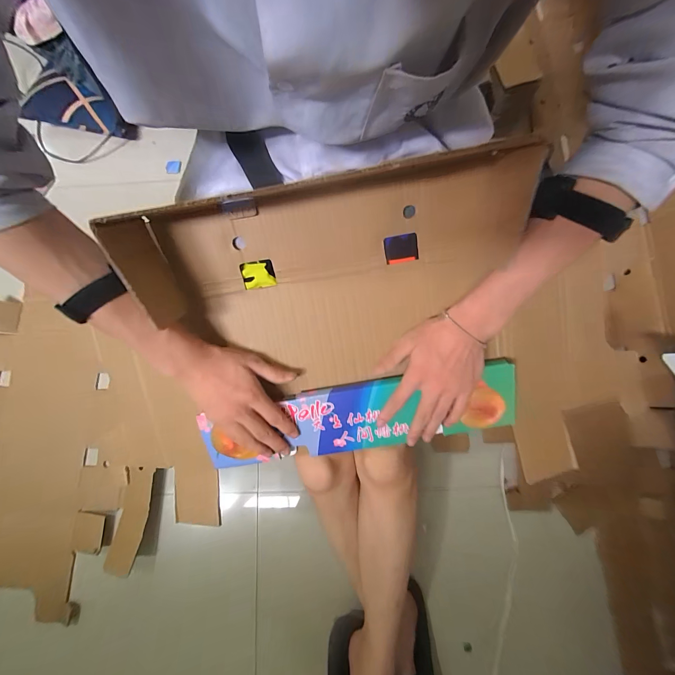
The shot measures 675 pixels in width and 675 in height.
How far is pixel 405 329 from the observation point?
37.3 centimetres

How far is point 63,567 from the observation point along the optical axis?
2.096 feet

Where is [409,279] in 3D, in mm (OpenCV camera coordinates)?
(87, -70, 370)

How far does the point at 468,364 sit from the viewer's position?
0.34m

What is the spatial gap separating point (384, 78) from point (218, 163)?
0.692ft

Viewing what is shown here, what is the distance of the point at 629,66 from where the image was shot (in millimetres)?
205

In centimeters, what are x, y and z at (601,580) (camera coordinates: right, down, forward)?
(53.3, 49.2, 61.9)

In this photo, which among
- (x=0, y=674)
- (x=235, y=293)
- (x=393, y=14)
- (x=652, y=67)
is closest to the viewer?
(x=393, y=14)

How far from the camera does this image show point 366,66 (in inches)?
7.44

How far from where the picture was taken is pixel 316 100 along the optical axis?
0.23 metres

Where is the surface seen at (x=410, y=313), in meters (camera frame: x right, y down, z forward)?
(0.088, -0.029, 0.372)

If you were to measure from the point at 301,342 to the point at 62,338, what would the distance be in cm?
70.8

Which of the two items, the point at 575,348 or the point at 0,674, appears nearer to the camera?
the point at 575,348

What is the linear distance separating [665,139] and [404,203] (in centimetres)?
19.9

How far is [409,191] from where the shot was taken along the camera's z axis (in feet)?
1.08

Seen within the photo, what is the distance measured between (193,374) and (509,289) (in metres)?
0.35

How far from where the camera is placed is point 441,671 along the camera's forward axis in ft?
1.96

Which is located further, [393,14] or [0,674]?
[0,674]

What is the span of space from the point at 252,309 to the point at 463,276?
0.830ft

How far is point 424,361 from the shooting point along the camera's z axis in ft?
1.12

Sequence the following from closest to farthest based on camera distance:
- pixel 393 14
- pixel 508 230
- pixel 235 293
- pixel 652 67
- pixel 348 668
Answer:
pixel 393 14 → pixel 652 67 → pixel 508 230 → pixel 235 293 → pixel 348 668

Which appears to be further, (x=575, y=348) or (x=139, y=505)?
(x=139, y=505)

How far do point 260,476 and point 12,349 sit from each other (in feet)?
2.26
